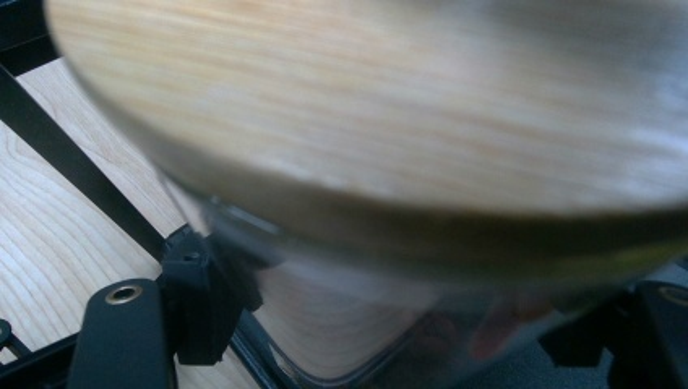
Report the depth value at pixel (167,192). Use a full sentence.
Relative to the camera, pixel (167,192) sits at a depth of 22.4 centimetres.
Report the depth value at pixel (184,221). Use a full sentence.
Relative to the camera, pixel (184,221) sits at a depth of 21.3 centimetres.
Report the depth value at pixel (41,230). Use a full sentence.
Relative to the camera, pixel (41,230) sits at a depth of 21.1 centimetres.
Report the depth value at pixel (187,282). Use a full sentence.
Relative to the camera, pixel (187,282) sits at a depth of 6.9 centimetres.
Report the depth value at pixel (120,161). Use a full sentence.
Relative to the camera, pixel (120,161) sits at a depth of 24.1 centimetres.
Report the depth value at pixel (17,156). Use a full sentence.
Relative to the camera, pixel (17,156) sits at a depth of 24.5 centimetres.
